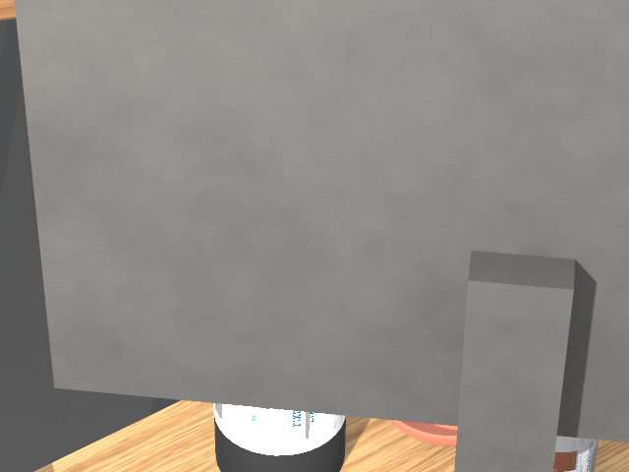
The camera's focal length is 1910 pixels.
Input: From this vantage point, how far off is point 600,367? A rough figure will do.
Output: around 42 inches
Input: depth from camera for point 269,106
A rough figure will do.
Output: around 39 inches
Input: depth from camera for point 255,252
A rough figure will do.
Output: around 41 inches
Input: Range to point 618,358? A rough figure will do.
Output: around 41 inches
Input: How far away does point 298,255 sit from the point where this was shot? A rough figure will do.
Output: around 41 inches
Input: the depth at point 280,453? A rough figure will do.
Output: around 49 inches
Input: What's the range from the camera to point 422,410? A rough figure will do.
Output: around 43 inches
Input: Next, the distance between point 618,358 and point 422,410. A rough figure will do.
Output: around 5 inches
